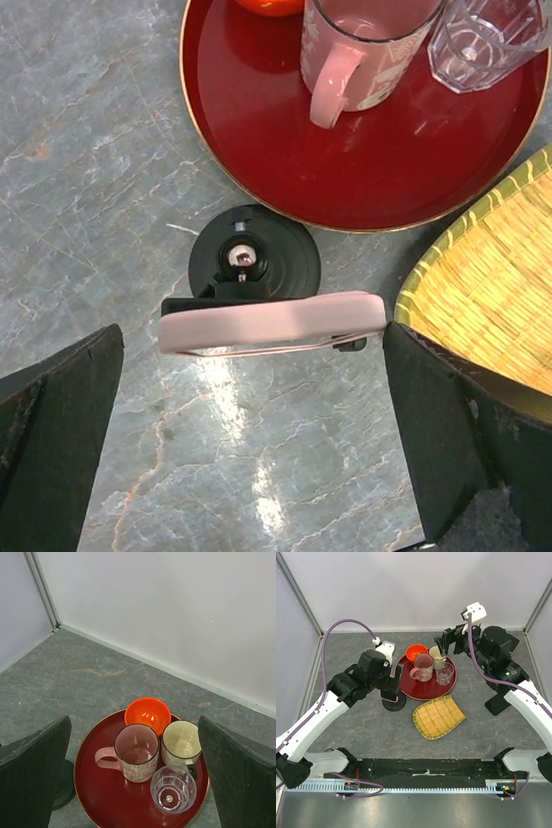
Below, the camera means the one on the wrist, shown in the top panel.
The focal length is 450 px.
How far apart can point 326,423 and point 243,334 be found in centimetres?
28.0

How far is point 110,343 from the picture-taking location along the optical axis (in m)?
0.135

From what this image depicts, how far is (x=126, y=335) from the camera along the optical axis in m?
0.392

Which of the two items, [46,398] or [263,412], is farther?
[263,412]

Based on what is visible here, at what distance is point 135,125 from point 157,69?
0.054 meters

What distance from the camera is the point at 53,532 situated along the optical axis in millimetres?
97

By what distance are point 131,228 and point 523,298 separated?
0.341m

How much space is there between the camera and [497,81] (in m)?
0.372

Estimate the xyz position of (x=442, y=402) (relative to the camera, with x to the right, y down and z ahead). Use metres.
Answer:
(0.038, 0.029, 0.104)

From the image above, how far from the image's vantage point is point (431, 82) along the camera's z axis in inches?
15.44

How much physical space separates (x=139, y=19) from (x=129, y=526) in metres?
0.451

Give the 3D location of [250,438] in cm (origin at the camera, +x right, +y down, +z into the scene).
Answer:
(-2.3, 14.1, 38.9)

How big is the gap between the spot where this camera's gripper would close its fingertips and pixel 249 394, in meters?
0.256

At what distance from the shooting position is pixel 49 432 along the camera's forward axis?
0.096 m

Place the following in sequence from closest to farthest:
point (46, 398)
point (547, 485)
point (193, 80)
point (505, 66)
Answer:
point (547, 485), point (46, 398), point (505, 66), point (193, 80)

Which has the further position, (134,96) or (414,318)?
(134,96)

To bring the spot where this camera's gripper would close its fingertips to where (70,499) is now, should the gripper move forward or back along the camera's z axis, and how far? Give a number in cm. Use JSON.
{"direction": "back", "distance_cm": 4.3}

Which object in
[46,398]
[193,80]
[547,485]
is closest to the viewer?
[547,485]

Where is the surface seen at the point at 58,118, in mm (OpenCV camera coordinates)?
(-196, -143, 397)

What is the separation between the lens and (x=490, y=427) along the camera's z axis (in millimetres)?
83

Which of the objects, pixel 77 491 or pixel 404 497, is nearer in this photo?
pixel 77 491

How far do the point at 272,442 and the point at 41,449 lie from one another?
0.320m

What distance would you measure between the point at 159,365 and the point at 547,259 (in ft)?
1.116

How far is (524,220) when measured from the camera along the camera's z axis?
37.2 centimetres

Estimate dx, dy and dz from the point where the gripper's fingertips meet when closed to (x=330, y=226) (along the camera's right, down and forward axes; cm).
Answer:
(5.1, -5.9, 21.8)

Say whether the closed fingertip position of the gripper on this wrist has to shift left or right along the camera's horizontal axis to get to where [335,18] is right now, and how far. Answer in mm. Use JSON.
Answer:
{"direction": "right", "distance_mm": 45}

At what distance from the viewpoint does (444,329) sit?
37.7 centimetres
